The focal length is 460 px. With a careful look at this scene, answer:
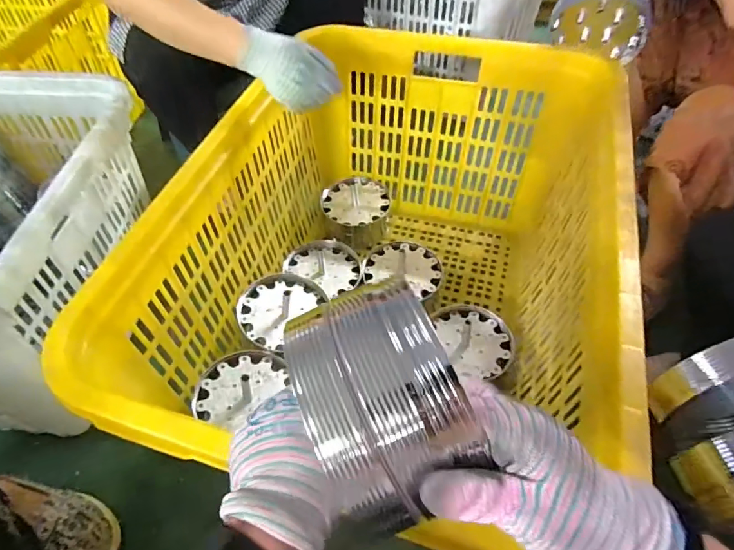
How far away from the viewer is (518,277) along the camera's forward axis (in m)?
1.024

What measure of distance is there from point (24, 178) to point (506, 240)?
1.060m

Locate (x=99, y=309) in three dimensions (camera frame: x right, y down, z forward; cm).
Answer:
(-30.7, 4.0, 50.4)

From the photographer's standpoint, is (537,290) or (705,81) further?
(705,81)

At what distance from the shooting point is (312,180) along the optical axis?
1.052 meters

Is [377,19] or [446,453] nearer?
[446,453]

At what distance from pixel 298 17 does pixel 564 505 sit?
107.5cm

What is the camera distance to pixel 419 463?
25.1 centimetres

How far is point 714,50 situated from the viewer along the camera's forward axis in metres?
0.941

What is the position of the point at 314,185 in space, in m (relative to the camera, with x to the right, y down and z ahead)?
(-0.123, -0.208, 1.066)

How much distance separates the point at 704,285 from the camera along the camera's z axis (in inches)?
27.18

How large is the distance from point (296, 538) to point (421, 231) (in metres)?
0.931

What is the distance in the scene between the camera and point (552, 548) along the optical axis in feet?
0.782

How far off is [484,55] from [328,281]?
0.517 meters

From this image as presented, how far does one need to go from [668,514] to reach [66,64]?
4.601ft

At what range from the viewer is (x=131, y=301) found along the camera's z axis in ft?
1.801

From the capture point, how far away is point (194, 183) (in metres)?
0.634

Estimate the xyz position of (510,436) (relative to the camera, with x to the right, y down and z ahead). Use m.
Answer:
(0.076, 0.086, 0.248)

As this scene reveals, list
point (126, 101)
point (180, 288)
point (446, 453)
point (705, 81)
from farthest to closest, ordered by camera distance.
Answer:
point (705, 81) → point (126, 101) → point (180, 288) → point (446, 453)

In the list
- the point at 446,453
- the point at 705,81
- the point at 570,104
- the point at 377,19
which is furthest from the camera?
the point at 377,19

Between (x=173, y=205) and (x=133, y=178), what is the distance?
0.340 meters

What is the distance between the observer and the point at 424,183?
3.650 ft
